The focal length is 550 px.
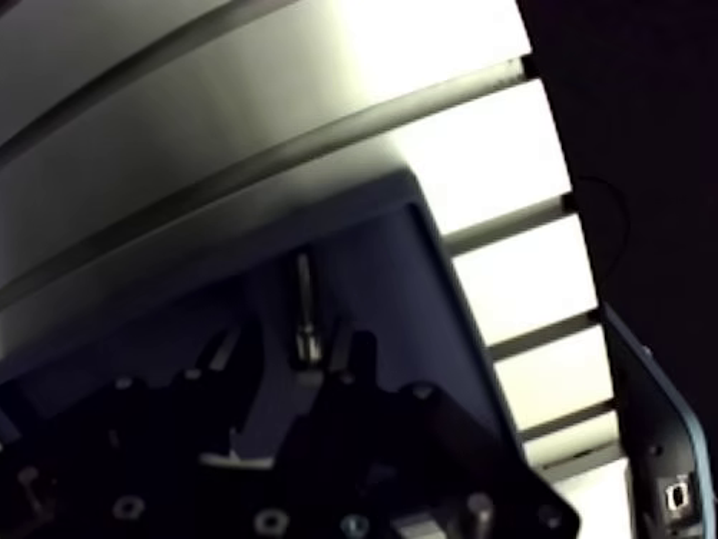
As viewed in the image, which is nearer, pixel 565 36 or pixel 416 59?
pixel 416 59

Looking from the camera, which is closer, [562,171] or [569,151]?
[562,171]

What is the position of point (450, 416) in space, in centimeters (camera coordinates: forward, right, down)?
(11.8, 2.0, 3.3)

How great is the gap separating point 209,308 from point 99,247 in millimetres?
52

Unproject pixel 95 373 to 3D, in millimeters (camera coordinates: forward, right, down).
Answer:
(212, -113, 43)

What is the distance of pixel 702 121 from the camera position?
1.069 m

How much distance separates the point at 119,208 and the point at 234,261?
55 millimetres

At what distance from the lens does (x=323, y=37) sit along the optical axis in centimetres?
15.9

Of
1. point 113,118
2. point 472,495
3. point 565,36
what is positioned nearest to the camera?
point 472,495

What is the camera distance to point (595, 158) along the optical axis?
3.708 feet

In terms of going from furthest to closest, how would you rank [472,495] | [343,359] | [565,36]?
1. [565,36]
2. [343,359]
3. [472,495]

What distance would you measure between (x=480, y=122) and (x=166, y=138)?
0.104 meters

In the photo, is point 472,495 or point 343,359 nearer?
point 472,495

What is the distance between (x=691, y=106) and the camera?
1.057 m

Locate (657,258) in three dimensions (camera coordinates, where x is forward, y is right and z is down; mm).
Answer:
(1234, 745, -31)

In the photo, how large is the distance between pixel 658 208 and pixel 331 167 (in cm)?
123.6

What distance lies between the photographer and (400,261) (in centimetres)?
18.6

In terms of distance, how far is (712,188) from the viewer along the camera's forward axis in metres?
1.139

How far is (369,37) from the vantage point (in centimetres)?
15.9

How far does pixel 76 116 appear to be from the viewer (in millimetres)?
171

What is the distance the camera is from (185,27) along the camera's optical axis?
16.2 centimetres

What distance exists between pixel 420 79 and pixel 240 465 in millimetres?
124

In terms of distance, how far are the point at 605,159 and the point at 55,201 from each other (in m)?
1.177
